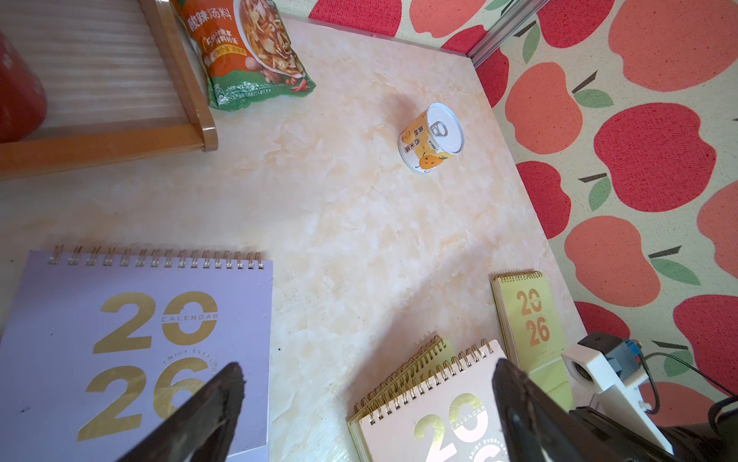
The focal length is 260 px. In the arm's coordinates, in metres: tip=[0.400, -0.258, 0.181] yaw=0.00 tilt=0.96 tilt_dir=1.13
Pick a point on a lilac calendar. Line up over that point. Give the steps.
Lilac calendar: pixel (124, 329)
Going straight down, the gripper lands at: (270, 350)
Offset right in the image ≈ -0.099 m
Offset up in the image ≈ 0.014 m
Image right, in the arm's axes = (cos(yaw), sin(yaw)) = (cos(0.00), sin(0.00)) = (1.000, 0.000)
Image up, in the arm's axes = (-sin(yaw), cos(yaw)) = (0.000, 1.000)
Move = offset right * image right + offset up * image up = -0.099 * (1.000, 0.000) + 0.014 * (0.000, 1.000) = (-0.099, 0.014) m
Goal = tip + move = (0.400, -0.258) + (-0.099, 0.014) = (0.301, -0.244) m
Length of the move = sqrt((-0.099)^2 + 0.014^2) = 0.100 m
Lined up before moving (within 0.02 m)? 0.100 >= 0.02, so no
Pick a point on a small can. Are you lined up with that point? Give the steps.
Small can: pixel (431, 140)
Going straight down, the gripper lands at: (270, 350)
Offset right in the image ≈ 0.169 m
Offset up in the image ≈ 0.237 m
Image right, in the arm's axes = (cos(yaw), sin(yaw)) = (cos(0.00), sin(0.00)) = (1.000, 0.000)
Image up, in the arm's axes = (-sin(yaw), cos(yaw)) = (0.000, 1.000)
Move = offset right * image right + offset up * image up = 0.169 * (1.000, 0.000) + 0.237 * (0.000, 1.000) = (0.169, 0.237) m
Goal = tip + move = (0.400, -0.258) + (0.169, 0.237) = (0.569, -0.021) m
Length of the move = sqrt(0.169^2 + 0.237^2) = 0.291 m
Lined up (within 0.02 m)? 0.291 >= 0.02, so no
